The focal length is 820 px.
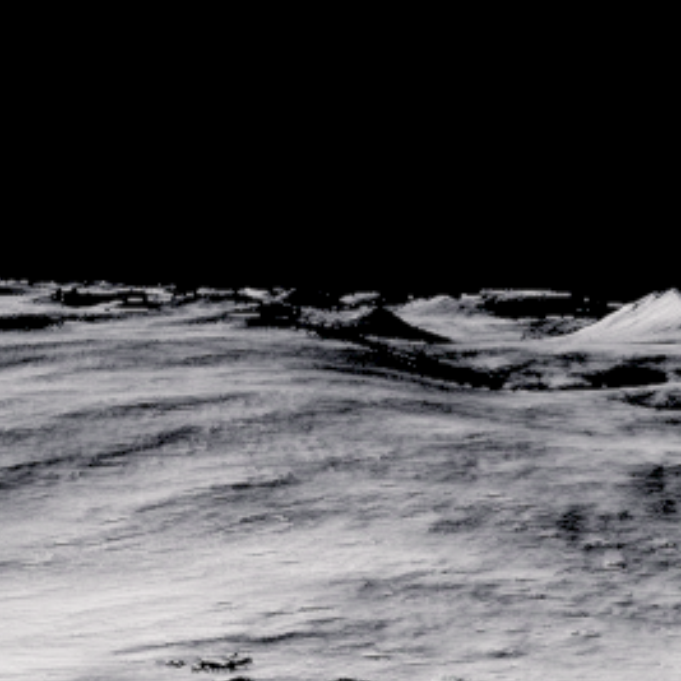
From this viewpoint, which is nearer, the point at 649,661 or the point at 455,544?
the point at 649,661

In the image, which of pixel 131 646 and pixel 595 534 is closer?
pixel 131 646

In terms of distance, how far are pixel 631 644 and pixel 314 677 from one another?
1159cm

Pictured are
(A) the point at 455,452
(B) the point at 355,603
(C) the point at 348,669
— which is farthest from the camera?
(A) the point at 455,452

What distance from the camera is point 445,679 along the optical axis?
19.5 meters

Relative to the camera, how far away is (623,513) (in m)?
49.7

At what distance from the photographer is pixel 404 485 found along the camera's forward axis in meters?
57.0

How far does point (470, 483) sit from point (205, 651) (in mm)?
37088

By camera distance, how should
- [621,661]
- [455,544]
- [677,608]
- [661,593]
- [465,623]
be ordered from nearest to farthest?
[621,661] → [465,623] → [677,608] → [661,593] → [455,544]

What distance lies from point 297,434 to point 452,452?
635 inches

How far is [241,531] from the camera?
46.7 m

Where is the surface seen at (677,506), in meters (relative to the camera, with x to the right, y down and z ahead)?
(22.65, 11.22, 51.71)

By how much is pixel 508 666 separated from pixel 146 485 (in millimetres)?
43280

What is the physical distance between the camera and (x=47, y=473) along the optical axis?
66.0 metres

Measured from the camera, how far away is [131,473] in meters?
65.0

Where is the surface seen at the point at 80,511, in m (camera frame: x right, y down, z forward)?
(-17.04, 11.79, 54.93)

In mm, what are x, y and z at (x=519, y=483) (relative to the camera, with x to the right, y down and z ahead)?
(12989, 10580, 57271)

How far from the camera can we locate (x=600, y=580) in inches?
1406

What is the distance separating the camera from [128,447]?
7389cm

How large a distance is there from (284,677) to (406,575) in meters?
14.7

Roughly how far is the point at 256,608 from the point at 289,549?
12667 millimetres

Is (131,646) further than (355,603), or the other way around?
(355,603)

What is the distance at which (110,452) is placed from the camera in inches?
2844
